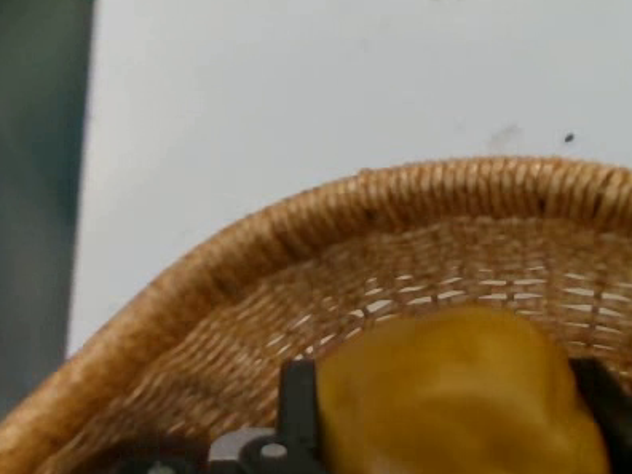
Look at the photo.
viewer distance to the vegetable at (460, 426) (centimeters): 14.9
viewer distance to the spot at (15, 307) (centimeters): 64.9
viewer distance to the spot at (399, 288) (centimeters): 27.1
viewer distance to the spot at (197, 120) (centimeters): 37.2
